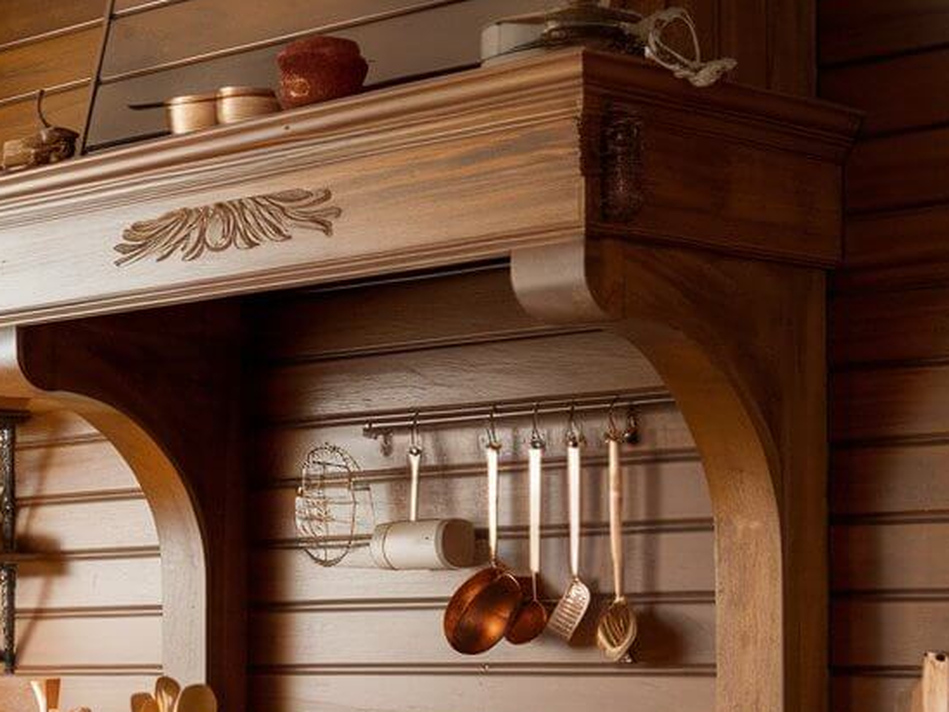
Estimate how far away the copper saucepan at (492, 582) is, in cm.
431.6
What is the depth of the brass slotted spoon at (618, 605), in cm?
411.7
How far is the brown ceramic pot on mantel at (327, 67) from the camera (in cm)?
393.4
